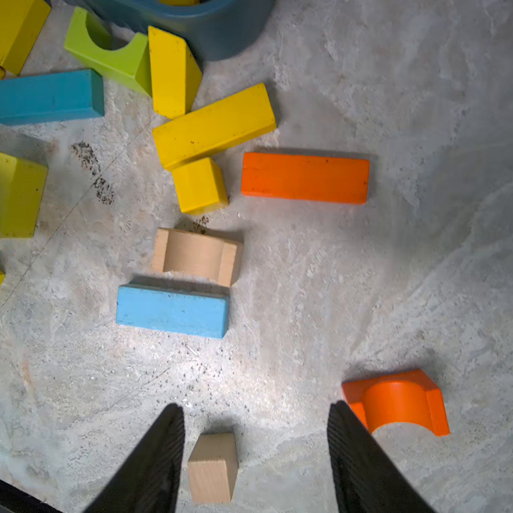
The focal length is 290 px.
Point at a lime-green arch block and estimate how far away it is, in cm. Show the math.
Position in the image: (123, 65)
Opposite edges: (67, 32), (149, 66)
Size in pixels = sqrt((149 - 67)^2 + (66 - 32)^2) = 89 px
Physical size: about 6.4 cm
Depth = focal length * physical size / size in pixels = 290 * 6.4 / 89 = 20.9 cm
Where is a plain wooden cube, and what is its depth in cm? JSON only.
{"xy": [212, 462], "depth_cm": 20.6}
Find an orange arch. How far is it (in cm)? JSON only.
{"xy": [397, 398], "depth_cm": 20.6}
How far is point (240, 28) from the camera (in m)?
0.194
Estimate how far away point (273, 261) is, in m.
0.226
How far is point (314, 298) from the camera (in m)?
0.223
